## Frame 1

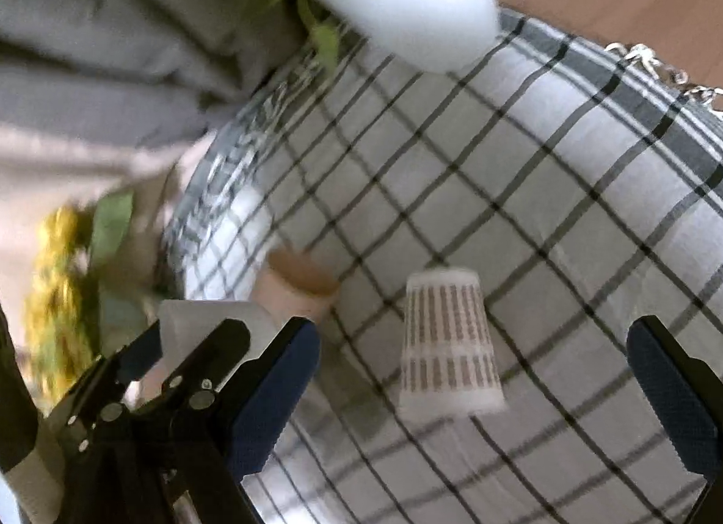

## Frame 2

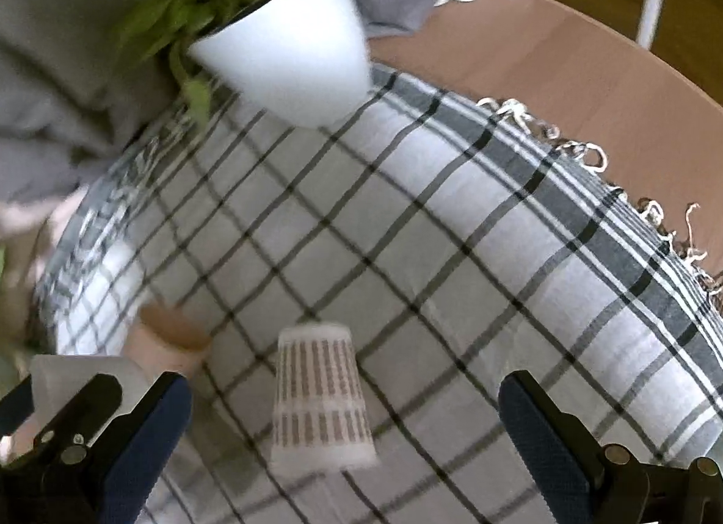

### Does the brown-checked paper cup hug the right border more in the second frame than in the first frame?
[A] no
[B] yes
[A]

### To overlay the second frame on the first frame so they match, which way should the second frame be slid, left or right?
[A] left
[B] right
[B]

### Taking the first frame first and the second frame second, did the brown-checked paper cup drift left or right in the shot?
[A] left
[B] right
[A]

